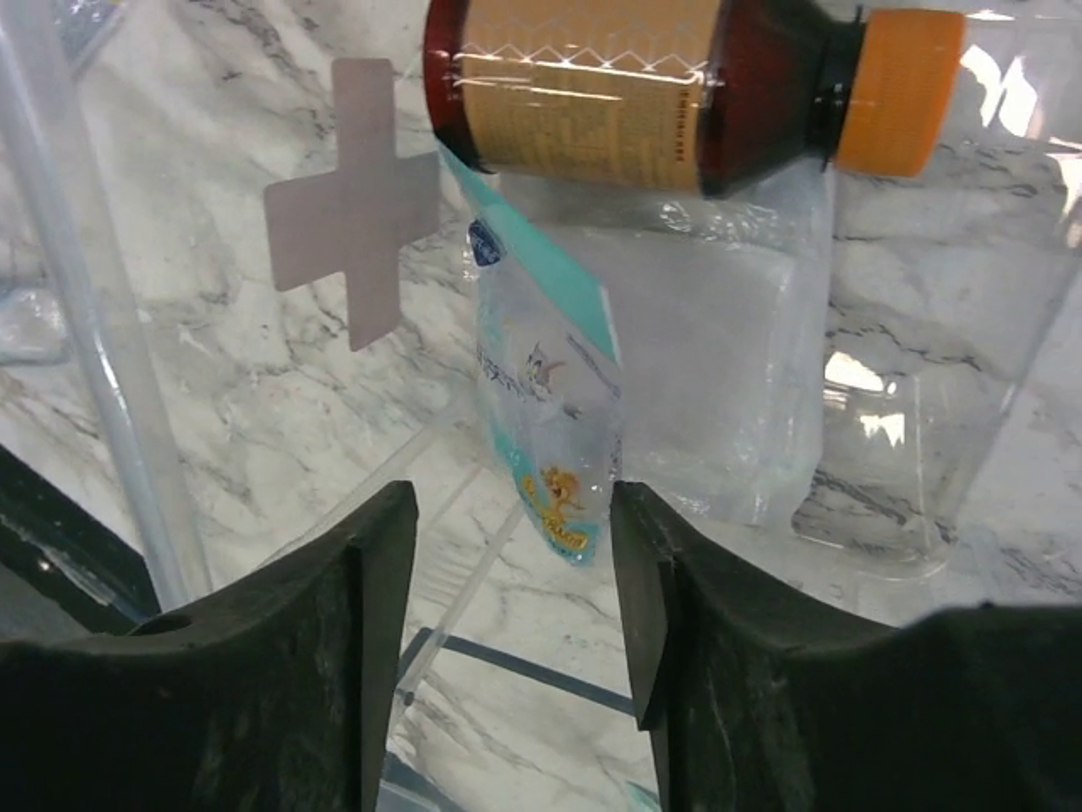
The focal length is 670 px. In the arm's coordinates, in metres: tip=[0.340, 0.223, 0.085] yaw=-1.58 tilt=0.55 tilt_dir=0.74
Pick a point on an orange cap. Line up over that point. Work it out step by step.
Orange cap: at (910, 51)
Spot straight below the gripper: (534, 463)
Error right in the image ~ 0.062 m
Error up in the image ~ 0.088 m
Image right, in the arm's axes = (cos(yaw), sin(yaw)) = (cos(-1.58), sin(-1.58)) = (-0.009, -1.000)
Image up, in the arm's axes = (-sin(yaw), cos(yaw)) = (1.000, -0.009)
Move = error right * image right + error up * image up = 0.062 * (-0.009, -1.000) + 0.088 * (1.000, -0.009) = (0.087, -0.063) m
Target = tip + move = (0.340, 0.223) + (0.087, -0.063) = (0.427, 0.160) m
Distance to move = sqrt(0.087**2 + (-0.063)**2) = 0.107 m
Lined up already (within 0.02 m)? 0.107 >= 0.02, so no
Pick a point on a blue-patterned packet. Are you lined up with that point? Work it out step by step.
Blue-patterned packet: at (546, 339)
Spot straight below the gripper: (534, 463)
Error right in the image ~ 0.004 m
Error up in the image ~ 0.033 m
Image right, in the arm's axes = (cos(yaw), sin(yaw)) = (cos(-1.58), sin(-1.58)) = (-0.009, -1.000)
Image up, in the arm's axes = (-sin(yaw), cos(yaw)) = (1.000, -0.009)
Move = error right * image right + error up * image up = 0.004 * (-0.009, -1.000) + 0.033 * (1.000, -0.009) = (0.033, -0.004) m
Target = tip + move = (0.340, 0.223) + (0.033, -0.004) = (0.373, 0.219) m
Distance to move = sqrt(0.033**2 + (-0.004)**2) = 0.033 m
Lined up (within 0.02 m)? 0.033 >= 0.02, so no
